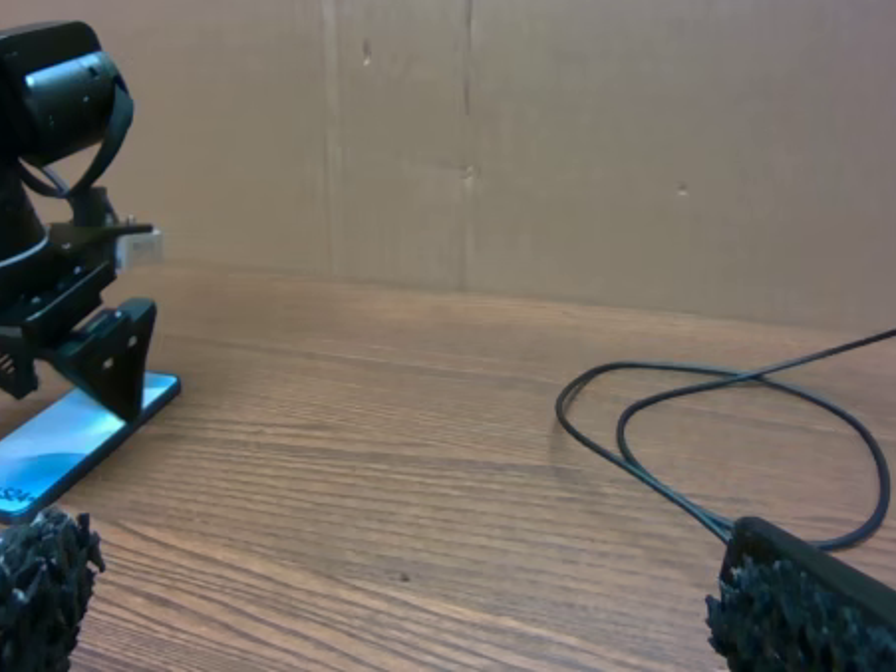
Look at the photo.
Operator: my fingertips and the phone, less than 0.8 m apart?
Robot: Yes.
